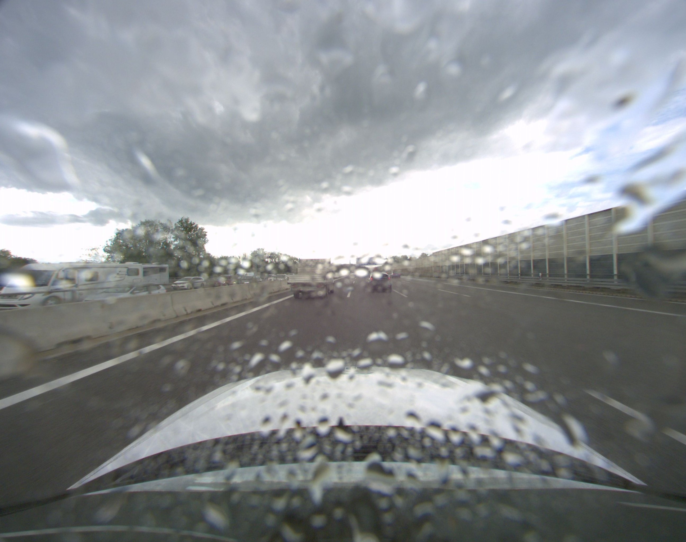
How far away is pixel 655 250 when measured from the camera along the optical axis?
14.7m

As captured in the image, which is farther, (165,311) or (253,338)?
(165,311)

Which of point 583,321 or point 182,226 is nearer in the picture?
point 583,321

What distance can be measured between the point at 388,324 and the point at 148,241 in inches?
3485

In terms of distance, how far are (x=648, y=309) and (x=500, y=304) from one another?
4.70 meters

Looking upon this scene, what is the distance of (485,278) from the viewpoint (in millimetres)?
31750

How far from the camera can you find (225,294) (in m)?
11.8

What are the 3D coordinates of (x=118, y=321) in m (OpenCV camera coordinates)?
(-5.74, 1.29, 6.43)

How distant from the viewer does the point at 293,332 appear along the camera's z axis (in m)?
6.59

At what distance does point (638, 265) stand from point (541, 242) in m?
8.53

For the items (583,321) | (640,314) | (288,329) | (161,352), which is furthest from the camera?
(640,314)

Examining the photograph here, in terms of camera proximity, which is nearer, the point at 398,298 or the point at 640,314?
the point at 640,314

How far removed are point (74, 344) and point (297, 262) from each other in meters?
10.0

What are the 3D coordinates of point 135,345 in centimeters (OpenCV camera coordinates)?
(-450, 159, 545)

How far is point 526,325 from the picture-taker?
705 cm

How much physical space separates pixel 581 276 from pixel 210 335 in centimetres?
2520

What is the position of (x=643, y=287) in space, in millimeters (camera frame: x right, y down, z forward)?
(16260, 943, 14103)

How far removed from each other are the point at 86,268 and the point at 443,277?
48051 millimetres

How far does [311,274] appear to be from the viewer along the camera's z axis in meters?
14.0

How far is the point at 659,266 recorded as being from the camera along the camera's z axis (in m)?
14.5

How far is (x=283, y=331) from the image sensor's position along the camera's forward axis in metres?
6.62

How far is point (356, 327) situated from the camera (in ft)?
23.0

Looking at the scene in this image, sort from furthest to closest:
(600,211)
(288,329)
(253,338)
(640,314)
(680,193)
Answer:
1. (600,211)
2. (680,193)
3. (640,314)
4. (288,329)
5. (253,338)
